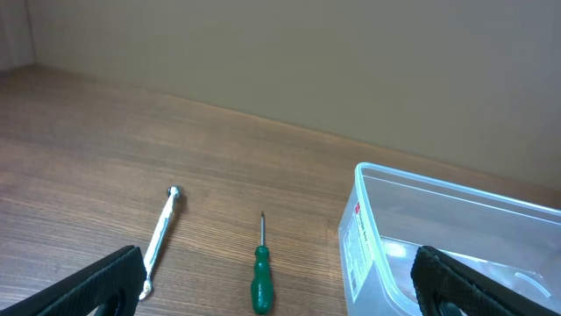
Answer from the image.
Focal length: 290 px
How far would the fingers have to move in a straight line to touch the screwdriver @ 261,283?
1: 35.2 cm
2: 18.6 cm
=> 2
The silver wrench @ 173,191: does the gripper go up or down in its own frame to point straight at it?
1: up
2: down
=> 2
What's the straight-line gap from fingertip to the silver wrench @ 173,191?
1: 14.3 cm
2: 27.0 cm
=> 2
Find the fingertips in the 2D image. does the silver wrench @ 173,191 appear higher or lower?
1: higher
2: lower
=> 1
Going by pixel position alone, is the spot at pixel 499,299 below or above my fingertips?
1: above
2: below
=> 2
